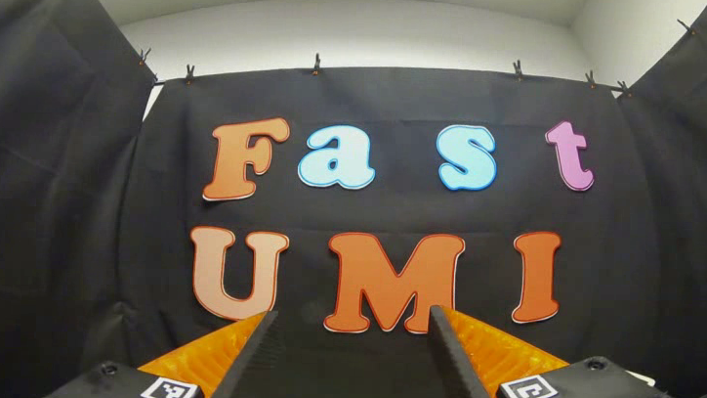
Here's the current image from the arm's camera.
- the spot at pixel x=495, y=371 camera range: 86 mm.
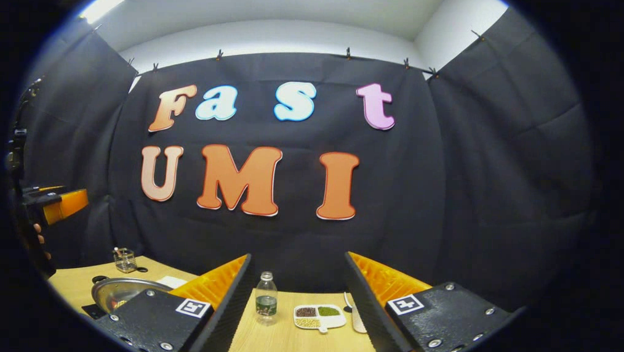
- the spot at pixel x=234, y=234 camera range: 728 mm.
